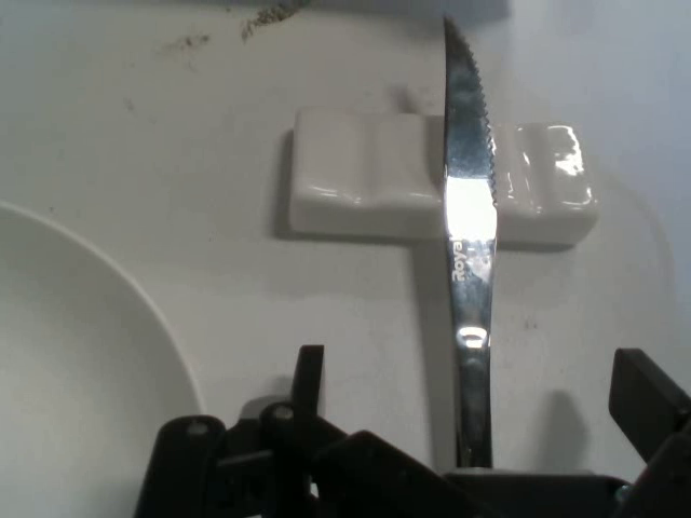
What's the camera's distance to point [479, 426]?
A: 93 mm
B: 21 mm
C: 44 mm
D: 198 mm
D
What's the z-distance of the knife located at [470, 216] from the camera?
A: 128 mm
B: 215 mm
C: 602 mm
D: 359 mm
B
How far is the knife located at [470, 216] from point [556, 366]?
A: 57 mm
B: 87 mm
A
From this vantage point, how far off is point [147, 77]?
A: 243 mm
B: 57 mm
C: 92 mm
D: 150 mm
A
Estimate the distance between the camera and point [355, 152].
A: 64 mm
B: 35 mm
C: 219 mm
D: 118 mm
C
I want to know how far point [556, 366] is from the camera.
A: 217 mm
B: 929 mm
C: 449 mm
A
Out of point [427, 75] and point [43, 455], which is closer in?
A: point [43, 455]
B: point [427, 75]
A
